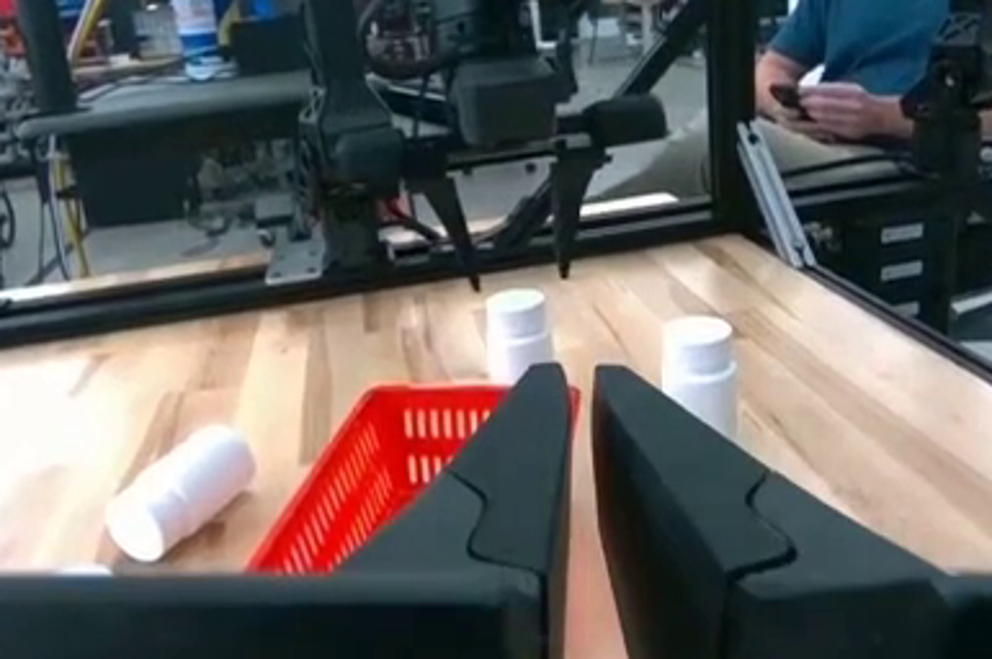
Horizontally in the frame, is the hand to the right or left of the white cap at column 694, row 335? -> left
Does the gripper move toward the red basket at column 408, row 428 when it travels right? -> no
